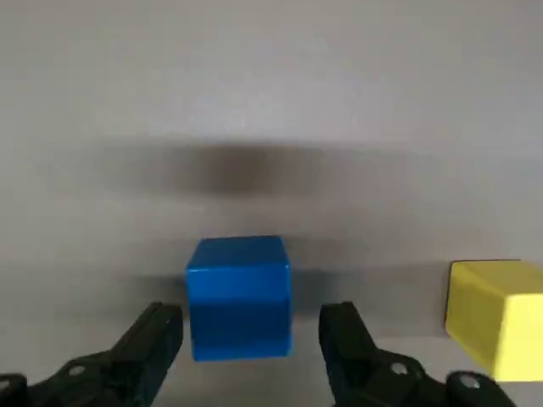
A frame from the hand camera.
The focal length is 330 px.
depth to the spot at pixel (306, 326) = 21.1 centimeters.
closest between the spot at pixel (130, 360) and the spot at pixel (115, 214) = The spot at pixel (130, 360).
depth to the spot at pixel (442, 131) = 19.3 centimeters.
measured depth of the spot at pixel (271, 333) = 15.8 centimeters.
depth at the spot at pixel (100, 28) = 17.4 centimeters.
